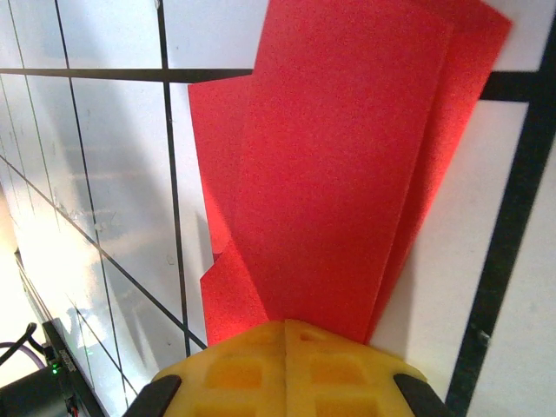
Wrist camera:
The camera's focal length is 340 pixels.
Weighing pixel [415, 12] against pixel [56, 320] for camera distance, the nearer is pixel [415, 12].
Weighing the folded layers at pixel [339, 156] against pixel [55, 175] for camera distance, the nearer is the folded layers at pixel [339, 156].
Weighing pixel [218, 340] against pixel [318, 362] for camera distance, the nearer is pixel [318, 362].
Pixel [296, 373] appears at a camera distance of 64 mm.
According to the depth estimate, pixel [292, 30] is 67 mm from the camera.
